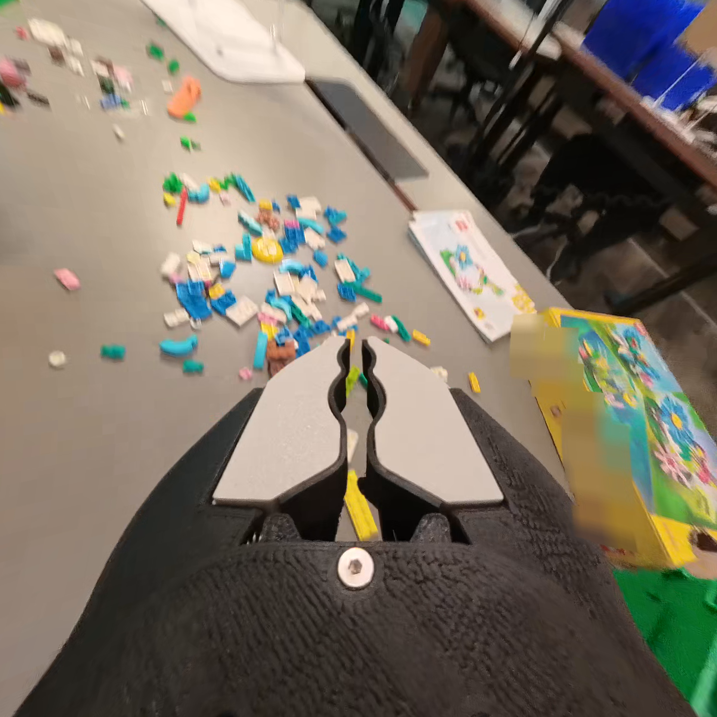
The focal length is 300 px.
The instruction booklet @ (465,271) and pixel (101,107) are 459 mm apart.
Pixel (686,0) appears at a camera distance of 962 mm.
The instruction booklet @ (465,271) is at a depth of 423 mm.
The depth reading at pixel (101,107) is 318 mm.
